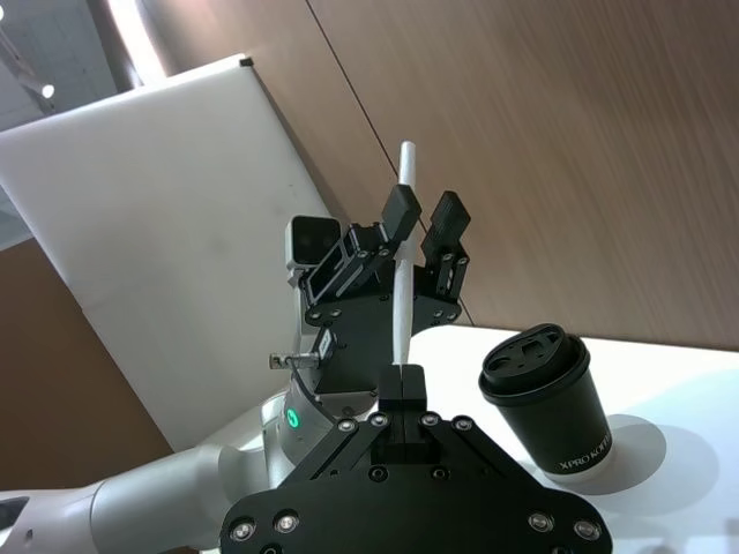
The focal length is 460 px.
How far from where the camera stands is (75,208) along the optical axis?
82.4 centimetres

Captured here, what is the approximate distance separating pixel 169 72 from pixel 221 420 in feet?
4.594

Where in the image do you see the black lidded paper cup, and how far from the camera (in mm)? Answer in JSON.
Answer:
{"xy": [552, 411], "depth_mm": 332}

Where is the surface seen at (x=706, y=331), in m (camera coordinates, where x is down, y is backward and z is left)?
(0.051, -0.416, -0.310)

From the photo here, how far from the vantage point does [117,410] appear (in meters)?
0.874

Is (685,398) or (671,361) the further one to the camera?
(671,361)

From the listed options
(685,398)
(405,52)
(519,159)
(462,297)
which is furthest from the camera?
(462,297)

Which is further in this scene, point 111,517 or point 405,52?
point 405,52

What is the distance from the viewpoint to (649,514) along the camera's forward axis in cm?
30.2

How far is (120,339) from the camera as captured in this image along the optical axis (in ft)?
2.822

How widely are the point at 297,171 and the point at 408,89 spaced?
1.550 ft

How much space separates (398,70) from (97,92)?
3.610 meters

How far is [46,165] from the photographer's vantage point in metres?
0.804

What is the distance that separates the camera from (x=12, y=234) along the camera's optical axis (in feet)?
11.115

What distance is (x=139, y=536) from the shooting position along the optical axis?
1.094 feet

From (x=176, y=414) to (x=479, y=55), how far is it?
2.742ft

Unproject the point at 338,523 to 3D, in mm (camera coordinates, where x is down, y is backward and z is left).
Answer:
(56, -103, 8)

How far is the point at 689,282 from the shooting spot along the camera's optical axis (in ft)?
1.330
